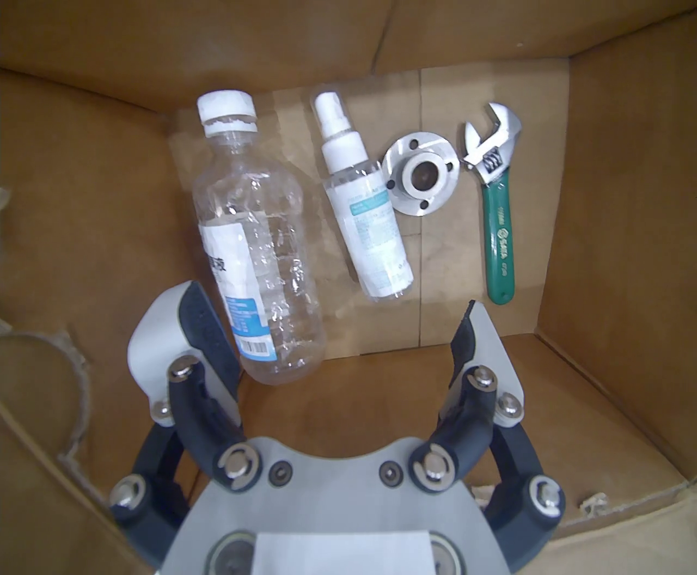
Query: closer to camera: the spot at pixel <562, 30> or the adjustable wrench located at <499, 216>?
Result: The spot at pixel <562, 30> is closer to the camera.
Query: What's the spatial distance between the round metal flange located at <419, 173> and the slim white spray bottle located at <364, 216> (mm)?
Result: The distance is about 50 mm.
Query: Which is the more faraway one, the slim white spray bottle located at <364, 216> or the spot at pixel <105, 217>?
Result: The slim white spray bottle located at <364, 216> sits farther back.
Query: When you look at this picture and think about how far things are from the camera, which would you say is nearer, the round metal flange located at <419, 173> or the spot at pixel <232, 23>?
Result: Closer: the spot at pixel <232, 23>
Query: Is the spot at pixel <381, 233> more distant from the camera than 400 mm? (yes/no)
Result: No
